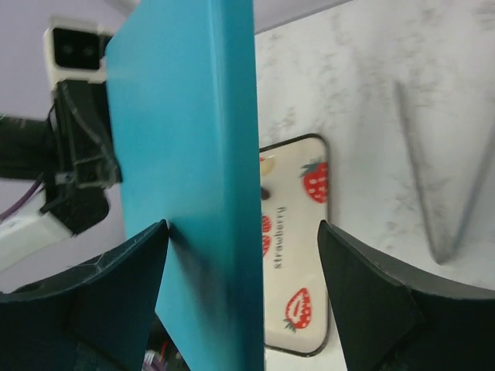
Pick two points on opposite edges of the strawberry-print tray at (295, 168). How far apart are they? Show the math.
True size: about 35.6 cm
Edge pixels: (293, 139), (300, 354)
Size in the image = sqrt((300 - 293)^2 + (354 - 139)^2) = 215 px
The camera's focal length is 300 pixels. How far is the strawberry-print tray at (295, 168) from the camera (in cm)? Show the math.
Depth = focal length * true size / size in the image = 300 * 35.6 / 215 = 49.7 cm
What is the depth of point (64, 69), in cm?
29.0
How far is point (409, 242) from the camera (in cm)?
39.1
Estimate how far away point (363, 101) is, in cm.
49.9
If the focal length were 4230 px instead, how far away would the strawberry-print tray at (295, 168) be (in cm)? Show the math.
Depth = focal length * true size / size in the image = 4230 * 35.6 / 215 = 700.4 cm
